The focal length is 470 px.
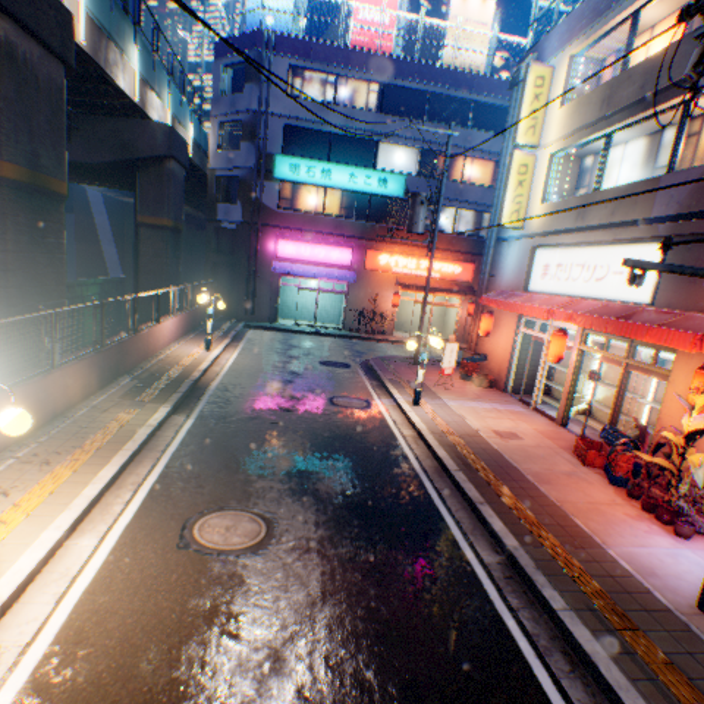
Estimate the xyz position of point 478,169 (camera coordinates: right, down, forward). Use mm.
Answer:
(7948, -11293, 30129)

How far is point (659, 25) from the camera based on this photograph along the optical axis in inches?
523

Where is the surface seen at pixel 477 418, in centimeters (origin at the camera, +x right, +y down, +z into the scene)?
(371, 201, 1370)

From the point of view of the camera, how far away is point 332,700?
4.22 meters

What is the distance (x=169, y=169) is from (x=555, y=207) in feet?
58.2

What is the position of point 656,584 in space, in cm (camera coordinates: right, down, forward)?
(431, 330, 633)

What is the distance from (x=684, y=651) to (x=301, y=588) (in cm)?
452

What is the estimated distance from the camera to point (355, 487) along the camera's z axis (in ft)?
28.7

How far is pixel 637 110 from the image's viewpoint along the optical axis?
12.2 meters

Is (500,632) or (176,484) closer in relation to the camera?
(500,632)

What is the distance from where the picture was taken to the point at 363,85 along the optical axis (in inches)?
1124

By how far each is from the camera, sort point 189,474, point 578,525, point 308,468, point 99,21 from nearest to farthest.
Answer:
point 578,525
point 189,474
point 308,468
point 99,21

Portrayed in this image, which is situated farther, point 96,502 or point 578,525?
point 578,525

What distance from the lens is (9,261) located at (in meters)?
10.9

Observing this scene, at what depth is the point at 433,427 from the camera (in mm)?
12350

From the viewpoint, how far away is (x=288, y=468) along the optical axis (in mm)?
9250

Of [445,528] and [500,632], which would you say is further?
[445,528]

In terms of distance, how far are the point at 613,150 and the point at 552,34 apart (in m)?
5.75

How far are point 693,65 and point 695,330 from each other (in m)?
5.31

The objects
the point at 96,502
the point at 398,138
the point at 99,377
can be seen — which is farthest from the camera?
the point at 398,138

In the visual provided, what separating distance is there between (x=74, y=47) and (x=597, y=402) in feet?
58.9

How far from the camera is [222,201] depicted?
30.5 meters

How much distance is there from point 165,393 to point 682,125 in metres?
14.0
